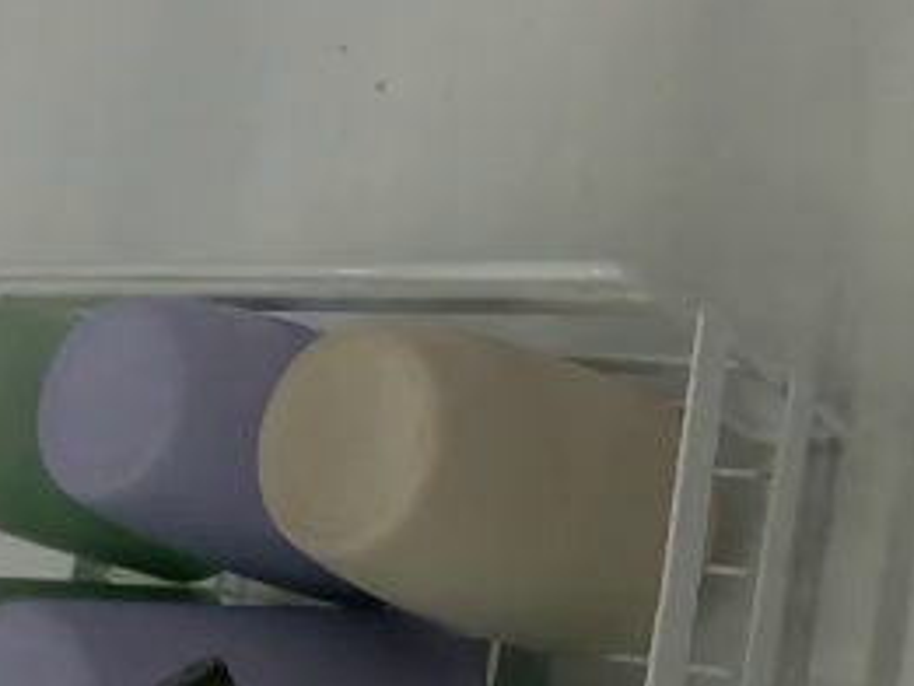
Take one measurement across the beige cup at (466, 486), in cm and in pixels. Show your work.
True size ≈ 6.4 cm
Opposite edges: (434, 617), (502, 345)
Apparent size = sqrt((502 - 434)^2 + (617 - 345)^2) = 280 px
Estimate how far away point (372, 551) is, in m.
0.287
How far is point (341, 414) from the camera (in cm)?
29.5
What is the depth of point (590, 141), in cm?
47.0
